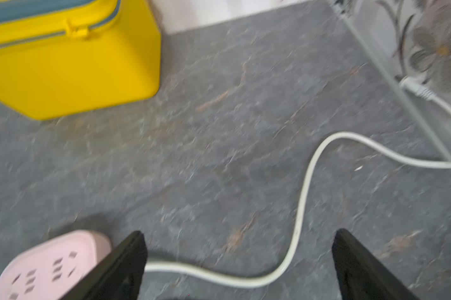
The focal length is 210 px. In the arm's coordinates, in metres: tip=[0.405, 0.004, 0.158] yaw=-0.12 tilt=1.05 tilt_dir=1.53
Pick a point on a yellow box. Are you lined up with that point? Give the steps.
Yellow box: at (41, 26)
Spot straight below the gripper: (255, 261)
Gap right in the image ≈ -0.198 m
Gap up in the image ≈ 0.183 m
Image right, in the arm's axes = (cos(yaw), sin(yaw)) = (cos(-0.12), sin(-0.12)) = (0.993, -0.120)
Image up, in the arm's axes = (-sin(yaw), cos(yaw)) = (0.120, 0.993)
Move = gap right × image right + gap up × image up = -0.198 × (0.993, -0.120) + 0.183 × (0.120, 0.993) = (-0.175, 0.205) m
Target = tip + move = (0.405, 0.004) + (-0.175, 0.205) = (0.230, 0.209) m
Distance to move = √((-0.175)² + 0.205²) = 0.270 m
Lined up (within 0.02 m)? 0.270 ≥ 0.02, so no
